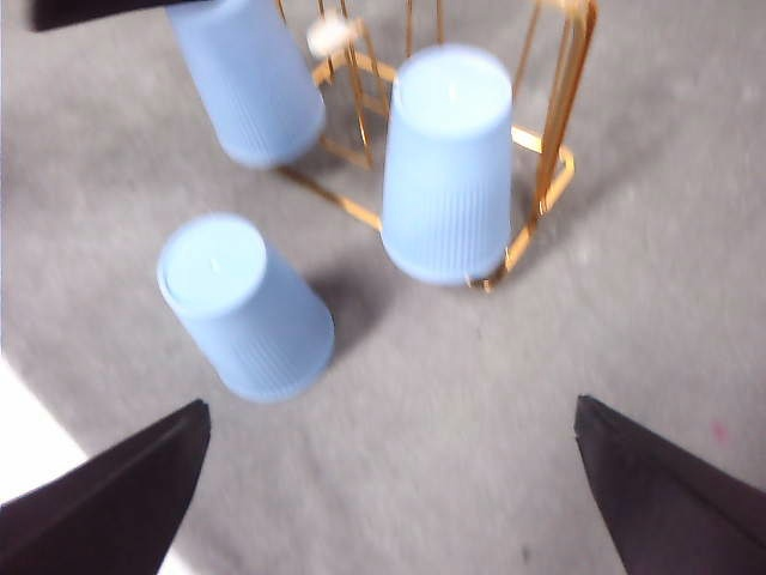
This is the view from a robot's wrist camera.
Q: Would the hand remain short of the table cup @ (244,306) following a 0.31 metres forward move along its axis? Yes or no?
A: No.
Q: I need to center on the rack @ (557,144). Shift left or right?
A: That's right.
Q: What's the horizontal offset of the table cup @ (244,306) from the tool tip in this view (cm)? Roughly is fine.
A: Close to 7 centimetres to the left.
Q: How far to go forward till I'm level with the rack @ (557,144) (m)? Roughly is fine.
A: Roughly 0.21 metres ahead of the tips.
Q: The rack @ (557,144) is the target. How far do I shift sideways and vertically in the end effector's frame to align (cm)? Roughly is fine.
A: It's 9 centimetres to the right and 4 centimetres up.
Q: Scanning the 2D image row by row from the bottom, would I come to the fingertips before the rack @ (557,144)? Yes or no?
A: Yes.
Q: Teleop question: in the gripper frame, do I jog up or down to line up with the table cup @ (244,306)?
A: Move the gripper down.
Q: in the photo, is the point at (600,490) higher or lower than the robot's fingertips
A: The point at (600,490) is lower in the photo.
